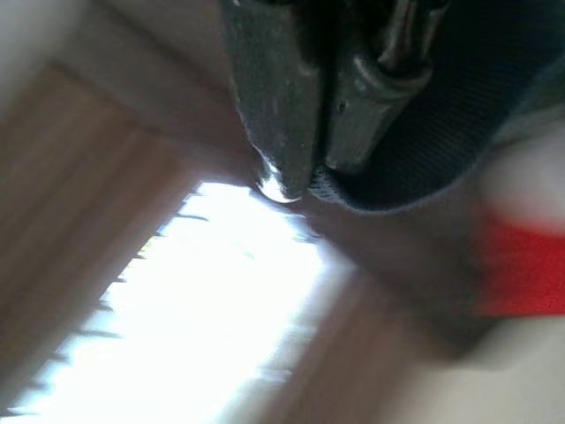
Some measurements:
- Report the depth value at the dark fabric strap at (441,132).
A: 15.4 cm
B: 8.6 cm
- B
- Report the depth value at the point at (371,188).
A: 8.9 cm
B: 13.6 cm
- A
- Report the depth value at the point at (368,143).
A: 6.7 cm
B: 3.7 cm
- A
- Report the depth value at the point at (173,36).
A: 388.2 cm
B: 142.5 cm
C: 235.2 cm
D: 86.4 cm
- D
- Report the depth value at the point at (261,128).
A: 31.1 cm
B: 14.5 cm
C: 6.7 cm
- C
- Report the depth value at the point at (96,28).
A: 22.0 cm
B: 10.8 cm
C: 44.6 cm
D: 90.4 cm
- D
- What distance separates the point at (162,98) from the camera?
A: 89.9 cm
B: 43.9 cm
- A
